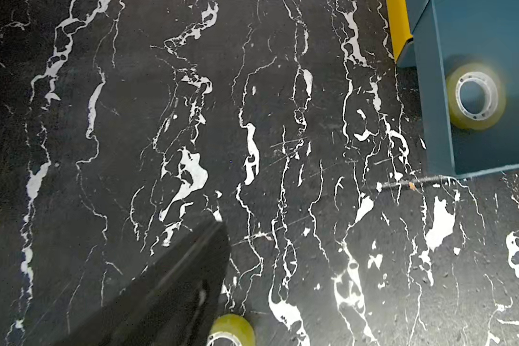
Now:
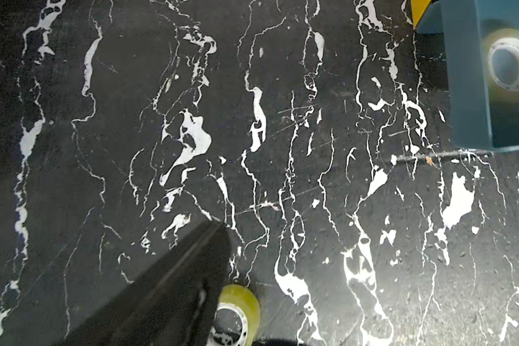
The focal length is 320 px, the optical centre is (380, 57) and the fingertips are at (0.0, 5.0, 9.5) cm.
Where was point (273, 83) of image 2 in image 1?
[265, 119]
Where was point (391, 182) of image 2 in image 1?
[377, 209]
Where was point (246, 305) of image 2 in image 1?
[242, 333]
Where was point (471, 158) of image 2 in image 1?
[451, 182]
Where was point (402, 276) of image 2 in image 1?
[389, 298]
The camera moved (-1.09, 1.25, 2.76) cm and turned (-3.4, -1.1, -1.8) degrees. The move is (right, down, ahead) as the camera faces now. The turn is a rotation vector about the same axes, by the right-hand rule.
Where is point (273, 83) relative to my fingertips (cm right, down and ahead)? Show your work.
Same point in image 1: (265, 119)
Lens distortion: small, but non-square pixels can throw off triangulation
Depth by eye ≈ 29.1 cm
Right of the camera ≈ -9.8 cm
Down from the camera ≈ 2.2 cm
From the fingertips = (right, down, depth) - fingertips = (-9.8, 2.2, 29.1) - (0.0, 5.0, 9.5) = (-9.8, -2.8, 19.6) cm
Between the fingers? no
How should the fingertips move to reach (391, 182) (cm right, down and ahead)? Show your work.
Same point in image 1: (377, 209)
Lens distortion: small
Without the rotation = (377, 209) rotated by (3.4, 1.1, 1.8) degrees = (379, 186)
Disparity in x = 379 - 391 = -12 px
Pixels from centre = 379 - 380 = -1 px
Depth = (focal length × move right - pixels from centre × move ahead) / disparity = (320 × (-1.09) - (-1) × 2.76) / (-12) = (-348.8 - (-2.76)) / (-12) = -346.04 / (-12) = 28.8 cm
Right of the camera ≈ 0.9 cm
Down from the camera ≈ 10.6 cm
From the fingertips = (right, down, depth) - fingertips = (0.9, 10.6, 28.8) - (0.0, 5.0, 9.5) = (0.9, 5.6, 19.3) cm
Between the fingers? no
